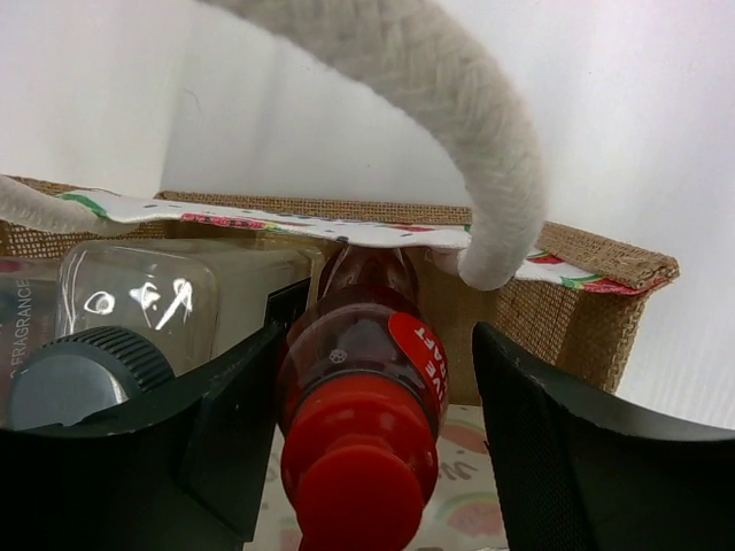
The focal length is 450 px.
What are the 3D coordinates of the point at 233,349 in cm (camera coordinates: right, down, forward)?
(-3.6, 1.9, 11.6)

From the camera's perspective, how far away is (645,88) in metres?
0.255

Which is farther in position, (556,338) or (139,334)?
(556,338)

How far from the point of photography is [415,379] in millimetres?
98

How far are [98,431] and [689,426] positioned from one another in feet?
0.285

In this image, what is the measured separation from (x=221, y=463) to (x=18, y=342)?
0.240 feet

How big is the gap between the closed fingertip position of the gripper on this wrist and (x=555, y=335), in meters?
0.062

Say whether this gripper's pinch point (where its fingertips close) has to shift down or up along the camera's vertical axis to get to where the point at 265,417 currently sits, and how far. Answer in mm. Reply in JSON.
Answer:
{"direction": "down", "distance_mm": 19}

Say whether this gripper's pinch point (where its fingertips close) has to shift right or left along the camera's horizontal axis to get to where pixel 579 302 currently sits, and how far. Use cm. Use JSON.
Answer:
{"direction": "right", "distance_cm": 6.4}

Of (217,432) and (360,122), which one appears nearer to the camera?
(217,432)

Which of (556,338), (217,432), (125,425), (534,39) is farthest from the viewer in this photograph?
(534,39)

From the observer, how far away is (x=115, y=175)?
0.909ft

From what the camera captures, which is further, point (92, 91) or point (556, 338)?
point (92, 91)

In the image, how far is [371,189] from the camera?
0.269 meters

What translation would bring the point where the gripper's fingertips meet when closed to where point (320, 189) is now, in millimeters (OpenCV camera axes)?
(-33, -71, 122)

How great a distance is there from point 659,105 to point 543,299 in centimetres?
17.0

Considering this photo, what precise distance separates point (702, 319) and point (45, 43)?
43.1 centimetres

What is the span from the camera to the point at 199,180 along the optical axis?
27.4cm

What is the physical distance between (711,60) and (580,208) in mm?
109

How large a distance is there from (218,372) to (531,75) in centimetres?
24.4

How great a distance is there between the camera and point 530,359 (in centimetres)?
10.6

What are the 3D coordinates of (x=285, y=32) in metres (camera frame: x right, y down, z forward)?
(-0.006, -0.018, 0.033)

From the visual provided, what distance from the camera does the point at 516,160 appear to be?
48mm

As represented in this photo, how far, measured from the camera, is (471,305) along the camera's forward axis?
0.870 feet

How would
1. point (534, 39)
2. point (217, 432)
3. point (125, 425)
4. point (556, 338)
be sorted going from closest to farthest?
point (125, 425)
point (217, 432)
point (556, 338)
point (534, 39)

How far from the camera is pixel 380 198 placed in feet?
0.885

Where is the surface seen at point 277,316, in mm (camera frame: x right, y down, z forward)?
(-37, 15, 172)
